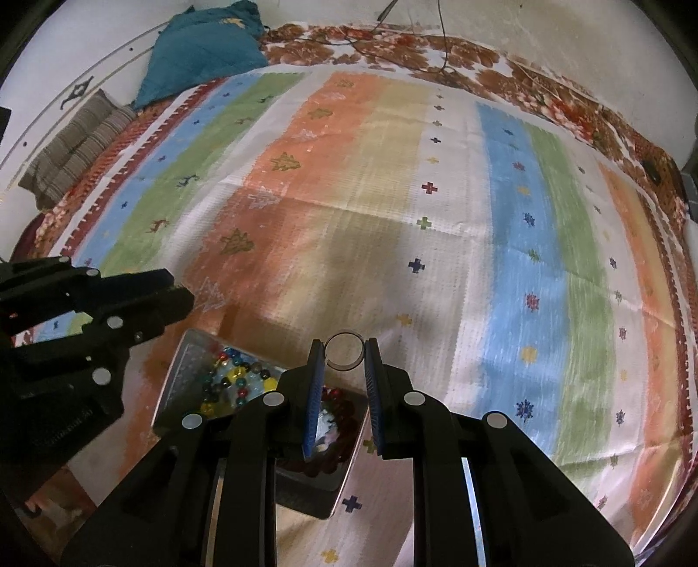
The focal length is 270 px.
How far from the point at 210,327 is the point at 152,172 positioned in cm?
34.1

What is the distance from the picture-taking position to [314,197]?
30.5 centimetres

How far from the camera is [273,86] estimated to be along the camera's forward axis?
0.449 meters

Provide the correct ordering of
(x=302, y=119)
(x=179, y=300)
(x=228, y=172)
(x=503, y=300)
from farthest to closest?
(x=302, y=119)
(x=228, y=172)
(x=503, y=300)
(x=179, y=300)

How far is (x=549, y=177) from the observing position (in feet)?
1.092

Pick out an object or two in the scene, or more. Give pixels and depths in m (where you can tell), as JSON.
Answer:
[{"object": "thin silver ring", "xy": [345, 350]}, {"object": "dark red bead bracelet", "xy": [338, 404]}, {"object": "colourful beads", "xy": [238, 383], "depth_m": 0.207}, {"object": "striped pillow", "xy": [74, 148]}]

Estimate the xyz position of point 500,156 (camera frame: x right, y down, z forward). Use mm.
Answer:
(245, -207, 345)

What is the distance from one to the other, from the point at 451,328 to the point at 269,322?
16.8cm

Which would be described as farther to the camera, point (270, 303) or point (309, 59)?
point (309, 59)

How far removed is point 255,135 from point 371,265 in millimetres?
294

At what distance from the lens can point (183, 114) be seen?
43.8 cm

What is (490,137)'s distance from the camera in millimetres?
367

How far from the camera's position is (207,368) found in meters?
0.202

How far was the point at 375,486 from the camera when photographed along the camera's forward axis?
173mm

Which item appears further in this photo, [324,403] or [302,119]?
[302,119]

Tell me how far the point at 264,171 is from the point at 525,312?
0.361 m

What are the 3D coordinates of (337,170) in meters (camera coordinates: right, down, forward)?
(-0.014, -0.148, 0.324)

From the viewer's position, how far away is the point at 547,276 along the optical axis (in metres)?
0.255
